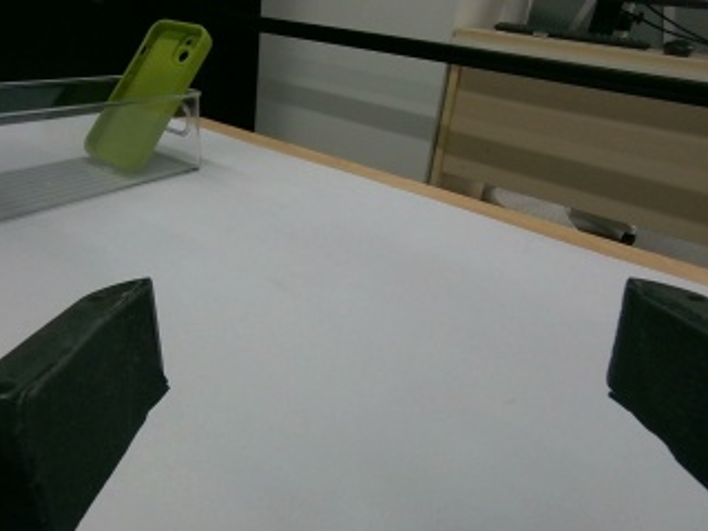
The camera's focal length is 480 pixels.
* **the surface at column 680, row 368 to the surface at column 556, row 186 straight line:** 1.458 meters.
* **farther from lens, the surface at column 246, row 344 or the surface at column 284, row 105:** The surface at column 284, row 105.
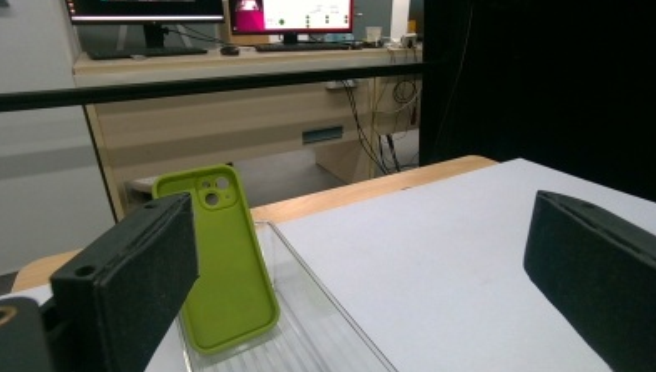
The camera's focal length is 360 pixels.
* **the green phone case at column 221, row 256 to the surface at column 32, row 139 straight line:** 1.202 meters.
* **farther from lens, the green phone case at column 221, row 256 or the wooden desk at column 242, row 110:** The wooden desk.
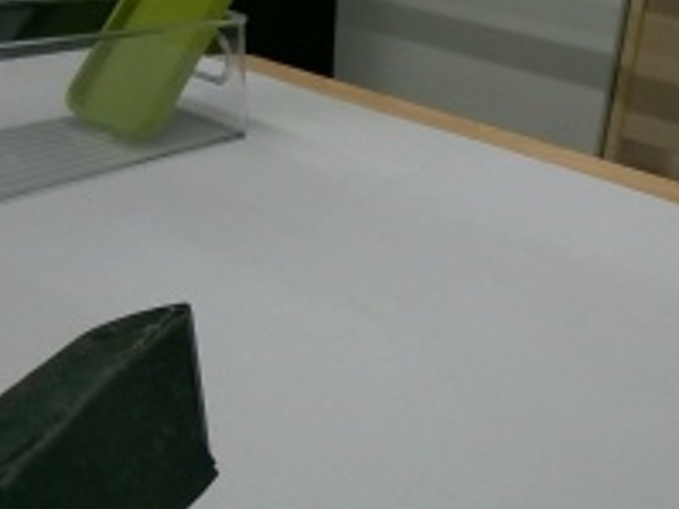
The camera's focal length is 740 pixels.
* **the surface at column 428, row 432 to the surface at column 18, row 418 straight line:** 0.185 meters.
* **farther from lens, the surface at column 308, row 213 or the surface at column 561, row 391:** The surface at column 308, row 213.
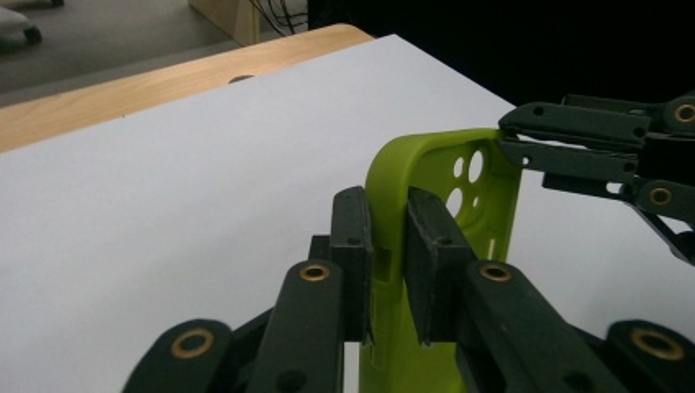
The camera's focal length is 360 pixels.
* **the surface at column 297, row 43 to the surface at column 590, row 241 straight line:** 0.450 meters.
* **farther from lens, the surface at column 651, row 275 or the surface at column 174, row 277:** The surface at column 651, row 275.
